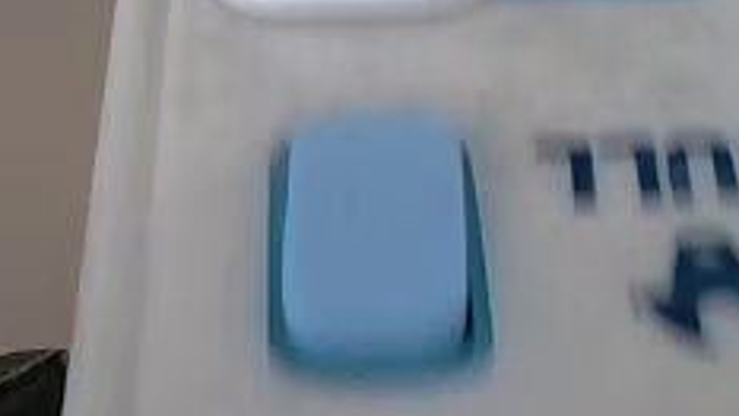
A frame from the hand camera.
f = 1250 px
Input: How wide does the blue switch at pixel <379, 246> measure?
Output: about 1.4 cm
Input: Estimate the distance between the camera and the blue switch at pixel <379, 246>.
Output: about 7.8 cm
